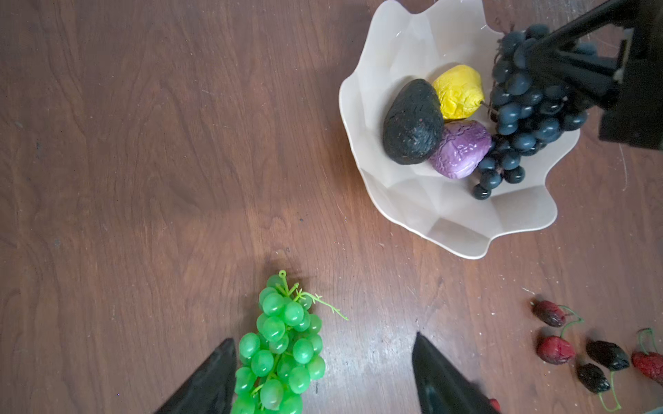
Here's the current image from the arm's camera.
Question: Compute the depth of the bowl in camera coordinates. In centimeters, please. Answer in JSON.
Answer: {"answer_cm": 26.3}

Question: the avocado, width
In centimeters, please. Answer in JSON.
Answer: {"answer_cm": 6.1}

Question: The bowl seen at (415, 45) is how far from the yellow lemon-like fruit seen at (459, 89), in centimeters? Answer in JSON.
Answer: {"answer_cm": 7.1}

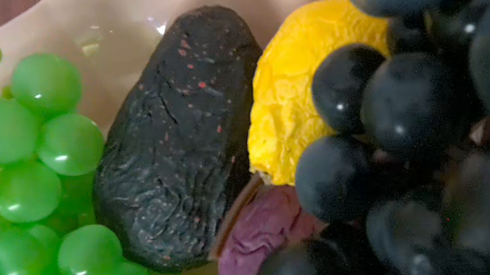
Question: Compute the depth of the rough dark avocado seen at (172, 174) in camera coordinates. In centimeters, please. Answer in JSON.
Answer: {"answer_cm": 12.4}

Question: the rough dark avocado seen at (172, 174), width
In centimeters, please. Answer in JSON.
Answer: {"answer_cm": 4.6}

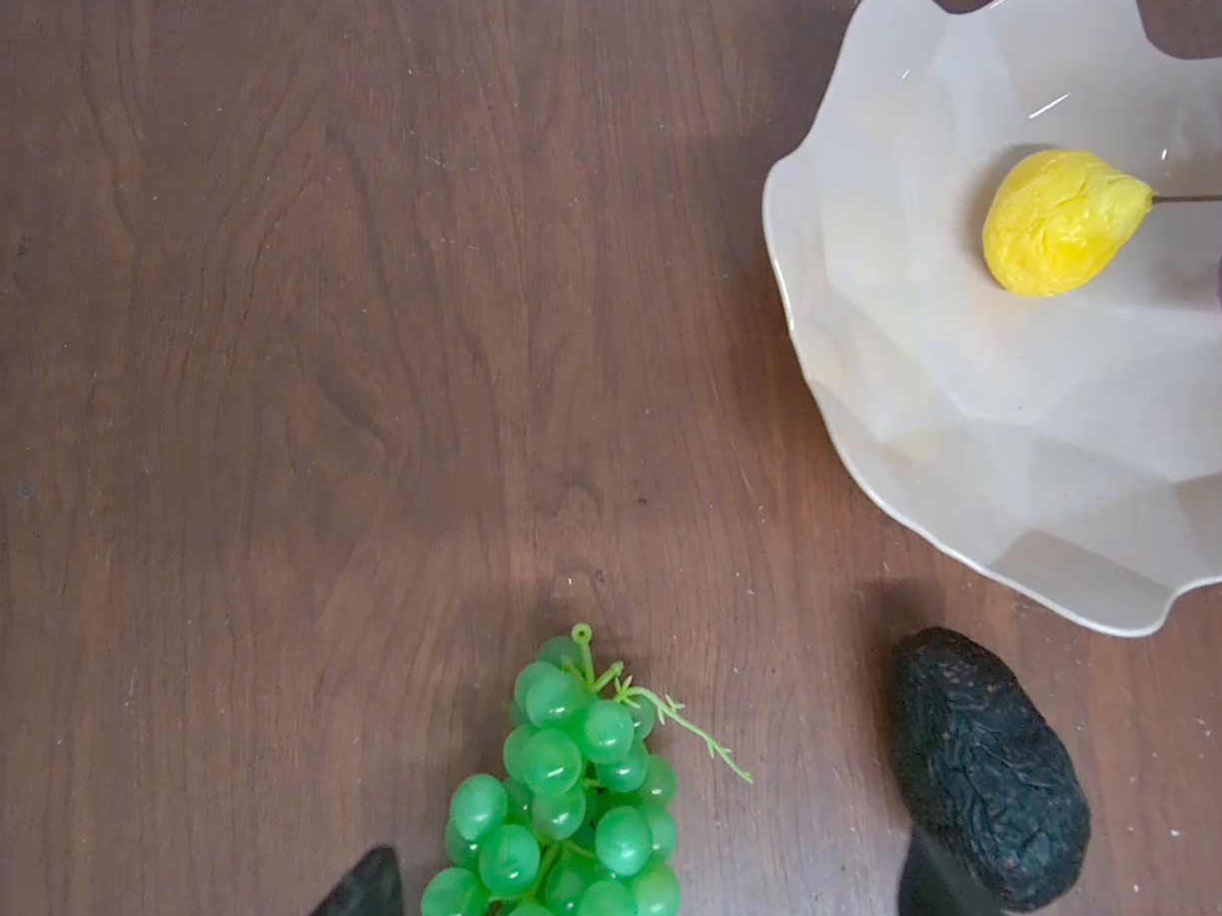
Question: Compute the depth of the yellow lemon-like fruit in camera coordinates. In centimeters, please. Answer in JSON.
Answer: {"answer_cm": 26.8}

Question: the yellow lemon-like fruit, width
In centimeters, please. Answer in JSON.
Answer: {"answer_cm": 5.2}

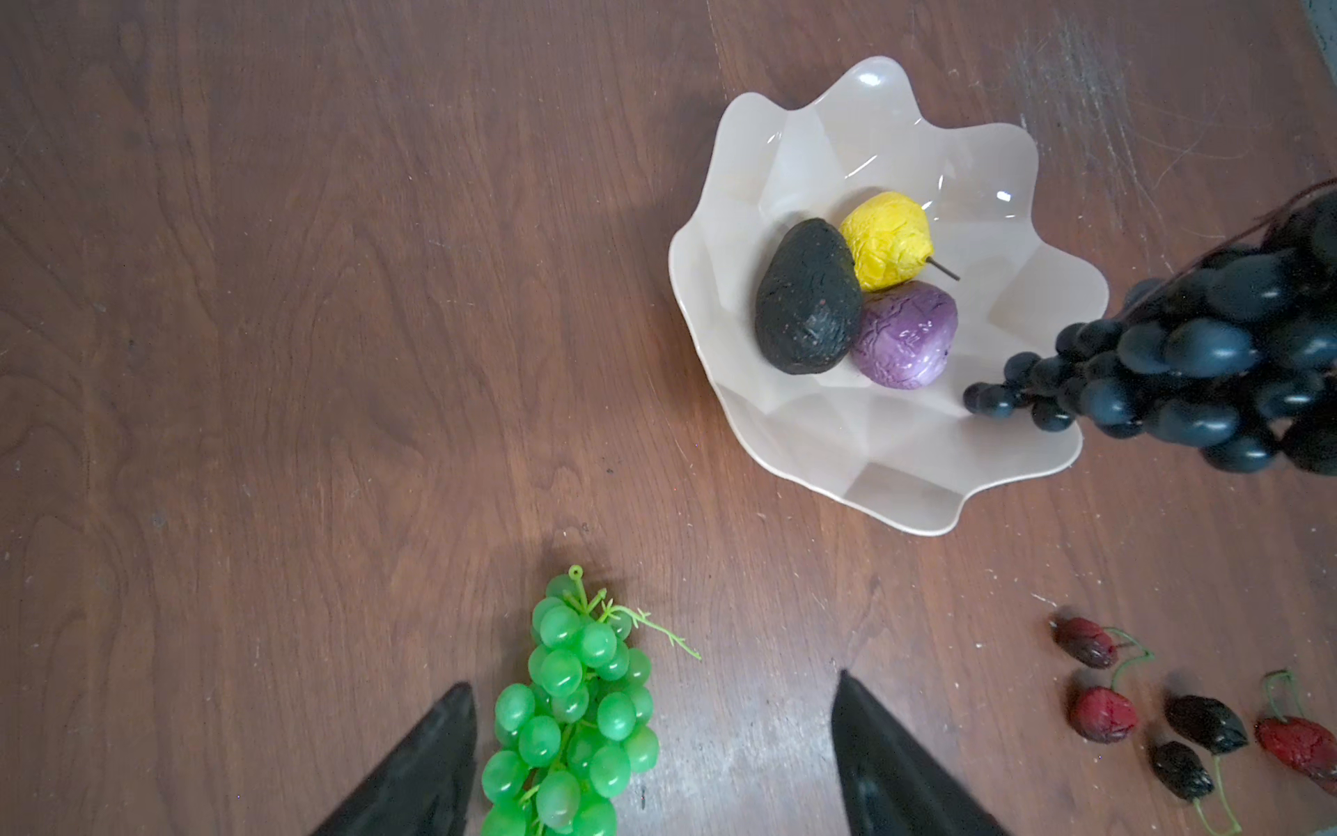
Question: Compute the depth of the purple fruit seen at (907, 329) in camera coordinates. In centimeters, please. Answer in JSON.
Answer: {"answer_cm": 26.3}

